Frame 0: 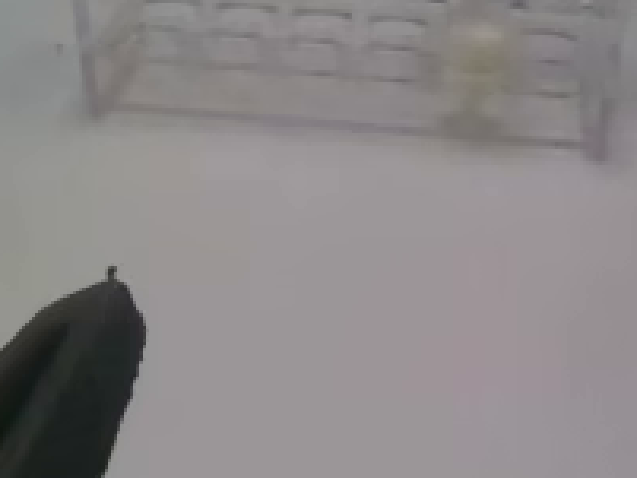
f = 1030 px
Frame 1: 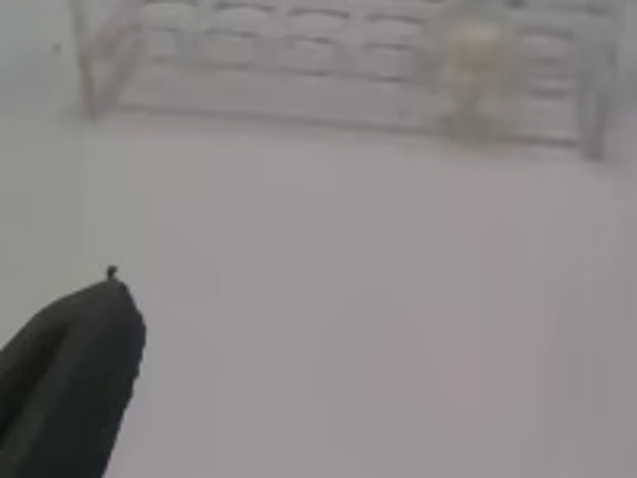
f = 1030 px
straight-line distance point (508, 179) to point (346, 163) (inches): 2.8
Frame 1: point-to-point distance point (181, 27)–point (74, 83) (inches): 2.3
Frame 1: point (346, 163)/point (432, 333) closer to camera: point (432, 333)
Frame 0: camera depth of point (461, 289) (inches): 15.2
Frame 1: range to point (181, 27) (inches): 20.3
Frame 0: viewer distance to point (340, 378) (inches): 13.5
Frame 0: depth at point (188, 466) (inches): 12.2
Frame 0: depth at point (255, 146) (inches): 18.6
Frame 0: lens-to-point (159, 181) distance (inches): 17.6
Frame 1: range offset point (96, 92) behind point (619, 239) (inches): 3.2
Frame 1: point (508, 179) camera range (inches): 17.8
